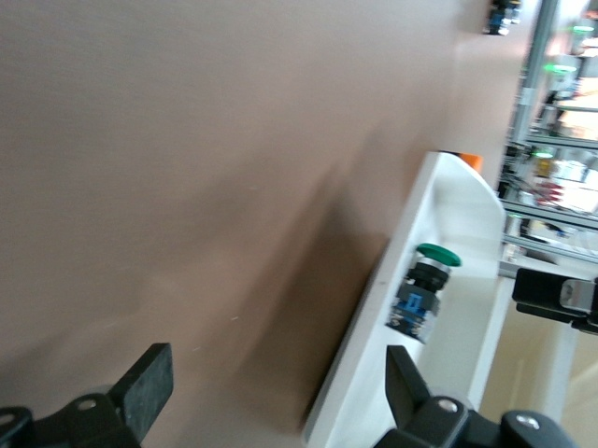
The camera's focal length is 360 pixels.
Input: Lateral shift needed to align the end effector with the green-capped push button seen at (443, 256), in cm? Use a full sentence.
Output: The side offset from the fingertips to the green-capped push button seen at (443, 256) works out to 15.4 centimetres to the right.
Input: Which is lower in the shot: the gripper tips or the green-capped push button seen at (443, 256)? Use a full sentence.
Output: The gripper tips are lower in the shot.
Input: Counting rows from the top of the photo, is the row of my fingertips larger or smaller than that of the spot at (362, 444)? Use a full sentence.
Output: The row number is smaller for the fingertips.
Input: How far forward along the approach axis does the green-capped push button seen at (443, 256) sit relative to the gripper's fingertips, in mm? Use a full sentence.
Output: Depth-wise, along the approach, the green-capped push button seen at (443, 256) lies in front of the fingers by 207 millimetres.
